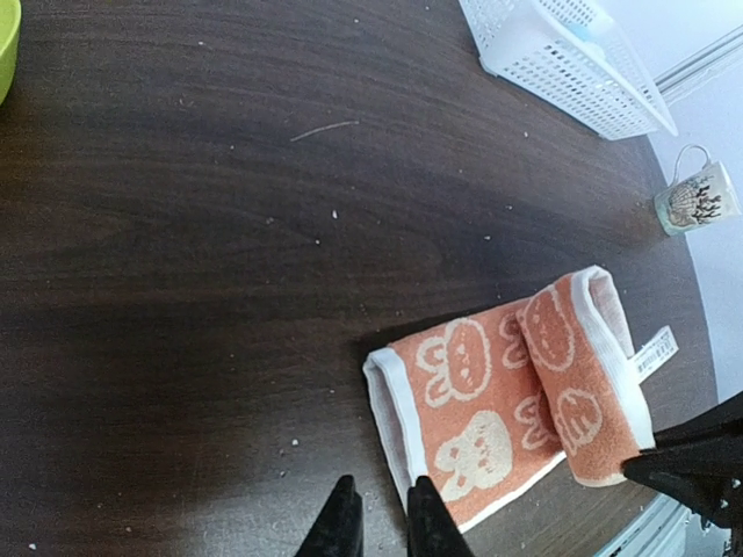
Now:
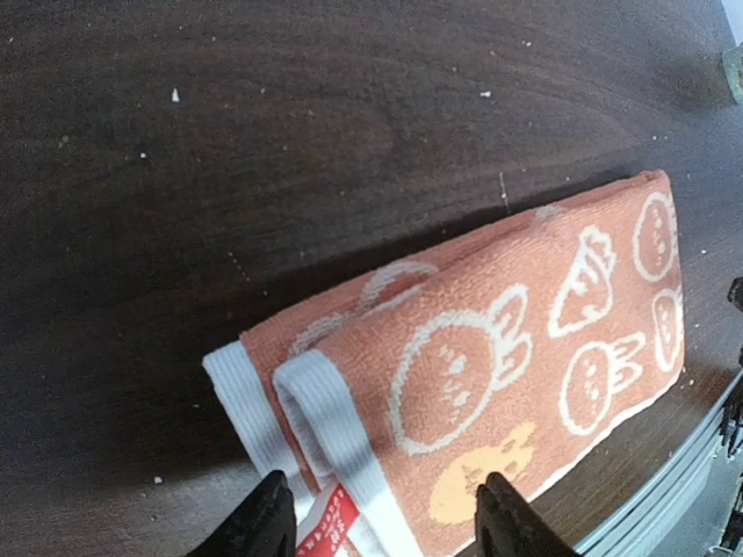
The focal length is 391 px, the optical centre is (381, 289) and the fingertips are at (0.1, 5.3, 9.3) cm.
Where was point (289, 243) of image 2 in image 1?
[391, 305]
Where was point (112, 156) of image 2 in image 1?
[299, 237]
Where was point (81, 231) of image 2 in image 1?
[278, 273]
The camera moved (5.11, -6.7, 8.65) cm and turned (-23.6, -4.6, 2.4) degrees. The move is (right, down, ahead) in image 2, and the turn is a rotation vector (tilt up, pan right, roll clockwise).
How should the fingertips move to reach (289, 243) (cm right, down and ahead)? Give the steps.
In image 1: (391, 305)
Lens distortion: small
With the camera's turn undone = (391, 305) rotated by (23.6, 4.6, -2.4) degrees = (422, 135)
Disparity in x = 422 - 289 = 133 px
Pixels from centre = 422 - 381 = 41 px
Depth = (focal length * move right - pixels from centre * move ahead) / disparity = (391 * 5.11 - 41 * 8.65) / 133 = (1998.01 - 354.65) / 133 = 1643.36 / 133 = 12.4 cm
Right of the camera = (x - centre x) * depth / focal length = (289 - 381) * 12.4 / 391 = -2.9 cm
Down from the camera = (y - centre y) * depth / focal length = (243 - 289) * 12.4 / 391 = -1.5 cm
From the fingertips = (right, down, depth) - fingertips = (-2.9, -1.5, 12.4) - (0.1, 5.3, 9.3) = (-3.0, -6.8, 3.1) cm
Would closing now pinch that exact spot? no
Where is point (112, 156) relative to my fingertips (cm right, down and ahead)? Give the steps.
In image 1: (299, 237)
Lens distortion: too large to triangulate
Depth by eye: about 9.5 cm
Right of the camera: about -8.2 cm
Down from the camera: about -4.1 cm
From the fingertips = (right, down, depth) - fingertips = (-8.2, -4.1, 9.5) - (0.1, 5.3, 9.3) = (-8.3, -9.4, 0.2) cm
Would closing now pinch that exact spot? no
